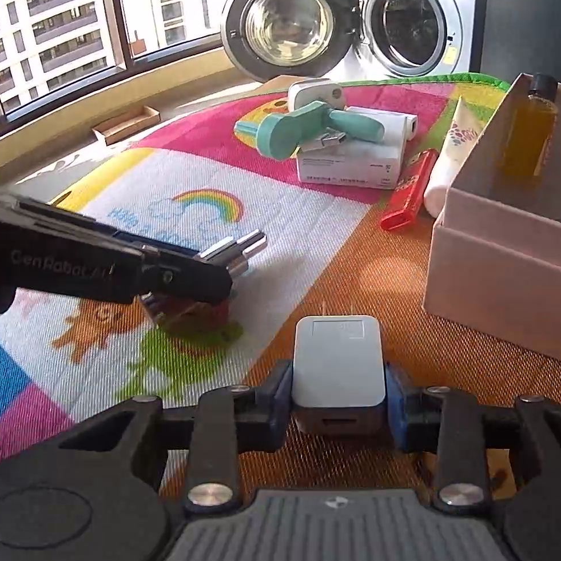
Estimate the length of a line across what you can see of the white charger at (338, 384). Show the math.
Real size ≈ 4.0 cm
Edges: (338, 315), (339, 436)
Apparent size = √((339 - 338)² + (436 - 315)²) = 121 px
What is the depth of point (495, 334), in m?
0.18
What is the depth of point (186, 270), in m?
0.16
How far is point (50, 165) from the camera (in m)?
1.54
